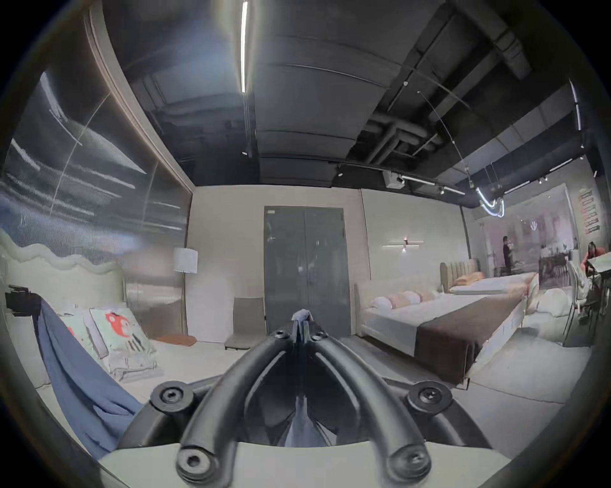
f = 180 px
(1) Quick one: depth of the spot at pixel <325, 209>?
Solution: 3.25 metres
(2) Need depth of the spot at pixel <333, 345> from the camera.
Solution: 0.08 metres
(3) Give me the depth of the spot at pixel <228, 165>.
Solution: 3.11 metres
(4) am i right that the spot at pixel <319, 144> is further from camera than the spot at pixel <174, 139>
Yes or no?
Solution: no
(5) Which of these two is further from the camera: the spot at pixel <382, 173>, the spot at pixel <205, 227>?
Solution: the spot at pixel <382, 173>
